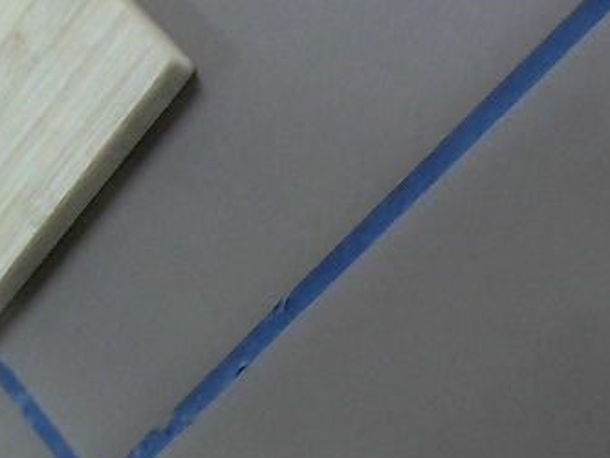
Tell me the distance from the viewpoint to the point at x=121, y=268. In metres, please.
0.392 m
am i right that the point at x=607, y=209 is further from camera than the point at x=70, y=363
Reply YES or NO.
NO
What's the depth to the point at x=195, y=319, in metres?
0.375 m
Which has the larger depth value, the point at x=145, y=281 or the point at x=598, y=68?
the point at x=145, y=281
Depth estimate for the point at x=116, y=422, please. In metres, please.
0.390 m
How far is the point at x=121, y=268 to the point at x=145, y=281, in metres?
0.014 m
